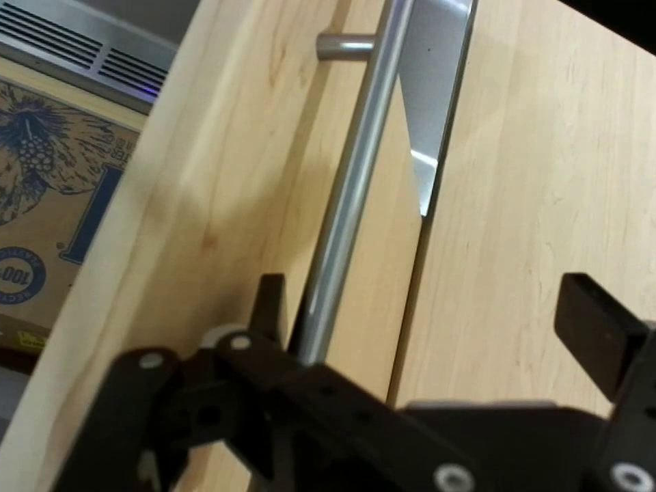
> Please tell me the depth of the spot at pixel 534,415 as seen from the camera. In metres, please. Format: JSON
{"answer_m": 0.094}
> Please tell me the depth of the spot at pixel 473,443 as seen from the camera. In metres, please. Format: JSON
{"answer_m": 0.087}
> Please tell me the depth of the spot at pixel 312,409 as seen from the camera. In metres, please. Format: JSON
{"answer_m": 0.087}
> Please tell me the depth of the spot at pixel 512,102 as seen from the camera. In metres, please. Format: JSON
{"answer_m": 0.592}
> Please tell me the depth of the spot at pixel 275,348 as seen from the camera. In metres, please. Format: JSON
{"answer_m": 0.114}
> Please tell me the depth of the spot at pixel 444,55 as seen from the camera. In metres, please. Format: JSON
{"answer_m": 0.439}
